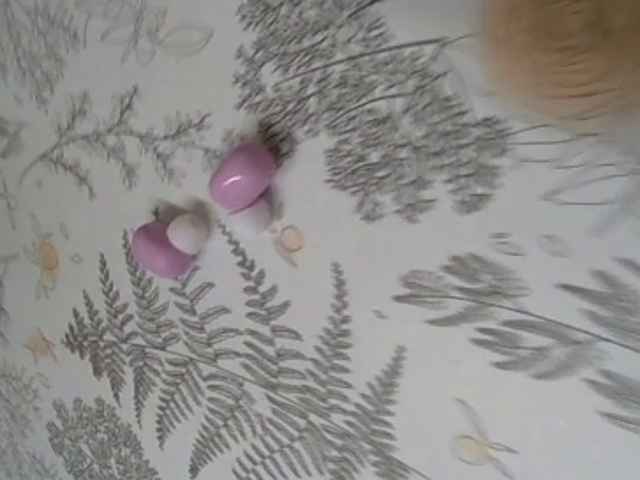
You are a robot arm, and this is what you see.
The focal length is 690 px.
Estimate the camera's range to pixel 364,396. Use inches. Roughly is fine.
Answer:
That's 8 in.
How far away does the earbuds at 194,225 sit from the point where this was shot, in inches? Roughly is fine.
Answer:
Looks like 8 in.
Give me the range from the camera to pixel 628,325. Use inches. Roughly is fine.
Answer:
Depth: 6 in.
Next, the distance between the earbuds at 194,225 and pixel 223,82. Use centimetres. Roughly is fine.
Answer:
They're about 4 cm apart.
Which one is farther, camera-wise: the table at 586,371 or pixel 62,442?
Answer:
Pixel 62,442 lies farther out.
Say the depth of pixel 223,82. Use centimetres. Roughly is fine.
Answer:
Close to 20 cm.
